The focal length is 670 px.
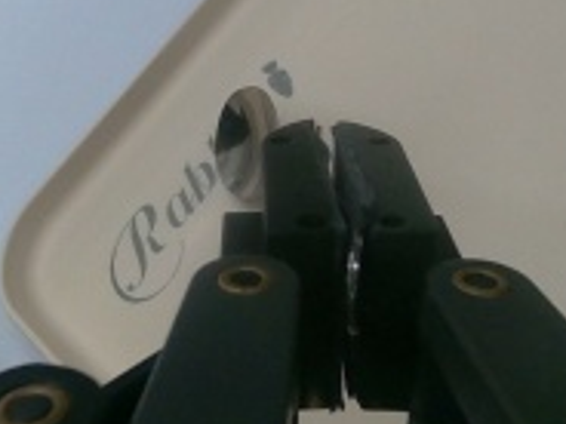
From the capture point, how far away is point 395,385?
0.091 m

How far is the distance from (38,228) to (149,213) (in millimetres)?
46

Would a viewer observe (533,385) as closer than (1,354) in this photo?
Yes

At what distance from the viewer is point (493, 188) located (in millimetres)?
197

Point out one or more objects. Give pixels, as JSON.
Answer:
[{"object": "spoon", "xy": [244, 136]}]

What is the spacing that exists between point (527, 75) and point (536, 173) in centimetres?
3.6

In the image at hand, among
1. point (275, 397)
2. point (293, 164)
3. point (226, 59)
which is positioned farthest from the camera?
point (226, 59)

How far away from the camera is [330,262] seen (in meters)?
0.088

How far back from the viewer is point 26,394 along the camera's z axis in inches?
2.52

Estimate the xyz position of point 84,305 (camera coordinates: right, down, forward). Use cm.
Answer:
(-6.9, 3.3, 23.3)

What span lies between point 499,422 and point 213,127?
200 mm

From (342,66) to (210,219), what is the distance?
0.238 feet

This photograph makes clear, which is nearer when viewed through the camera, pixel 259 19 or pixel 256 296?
pixel 256 296

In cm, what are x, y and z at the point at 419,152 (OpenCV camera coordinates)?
(4.3, -1.9, 21.2)

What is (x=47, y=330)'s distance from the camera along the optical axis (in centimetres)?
22.8

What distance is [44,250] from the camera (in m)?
0.250

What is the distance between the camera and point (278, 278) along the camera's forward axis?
7.9 centimetres

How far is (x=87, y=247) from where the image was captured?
0.801 ft
